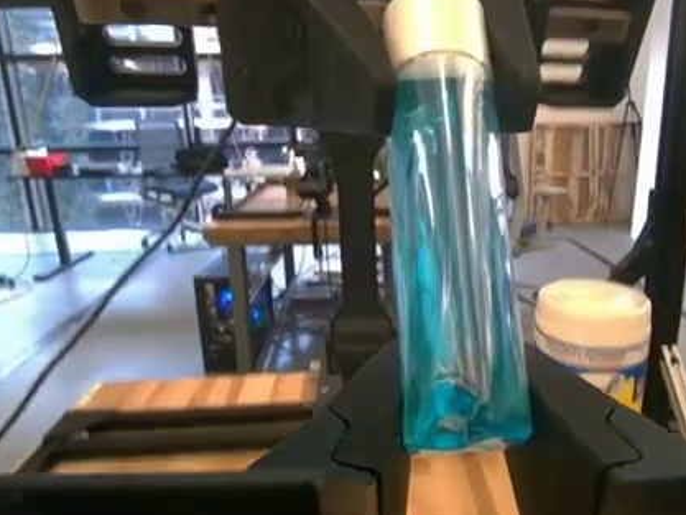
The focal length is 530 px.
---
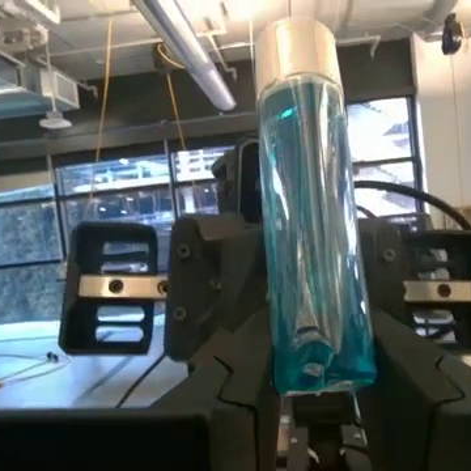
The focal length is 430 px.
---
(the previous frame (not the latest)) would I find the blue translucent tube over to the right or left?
Right.
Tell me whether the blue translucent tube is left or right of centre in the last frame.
Right.
